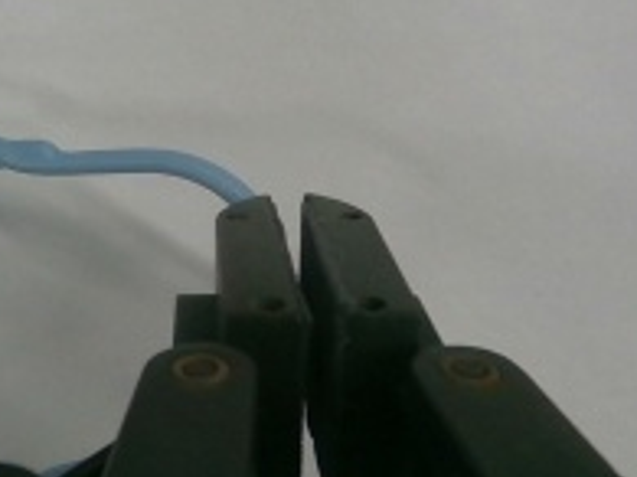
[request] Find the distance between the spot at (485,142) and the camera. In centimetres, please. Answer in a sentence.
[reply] The depth is 17.5 centimeters.
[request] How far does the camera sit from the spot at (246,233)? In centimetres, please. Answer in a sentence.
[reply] I'd say 9.3 centimeters.
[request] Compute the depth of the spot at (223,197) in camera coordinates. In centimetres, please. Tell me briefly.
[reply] 16.7 centimeters, roughly.
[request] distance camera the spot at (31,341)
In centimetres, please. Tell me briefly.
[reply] 16.0 centimeters from the camera.
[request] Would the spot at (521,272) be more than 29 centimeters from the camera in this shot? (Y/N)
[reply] N
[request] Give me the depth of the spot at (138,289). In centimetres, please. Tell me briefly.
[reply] About 16.4 centimeters.
